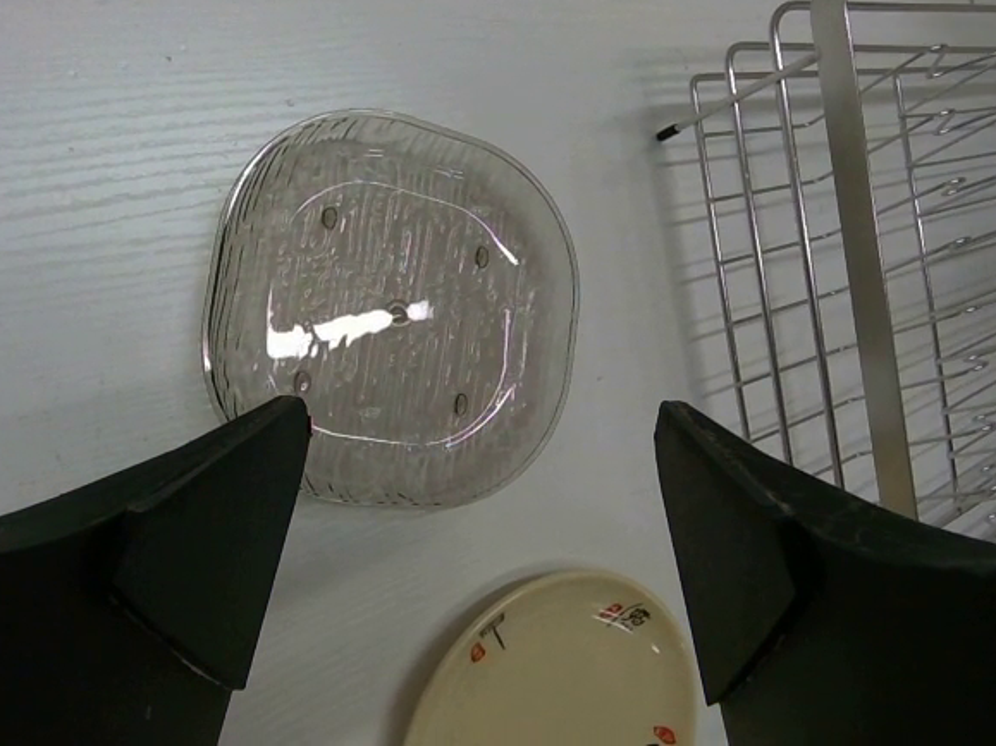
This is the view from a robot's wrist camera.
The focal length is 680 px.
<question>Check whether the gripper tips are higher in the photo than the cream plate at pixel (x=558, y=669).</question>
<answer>yep</answer>
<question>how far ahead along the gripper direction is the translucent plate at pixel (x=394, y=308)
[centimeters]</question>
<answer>9.7 centimeters</answer>
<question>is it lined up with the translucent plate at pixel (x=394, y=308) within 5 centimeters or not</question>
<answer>nope</answer>
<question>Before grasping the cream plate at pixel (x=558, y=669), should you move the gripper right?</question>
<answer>yep</answer>
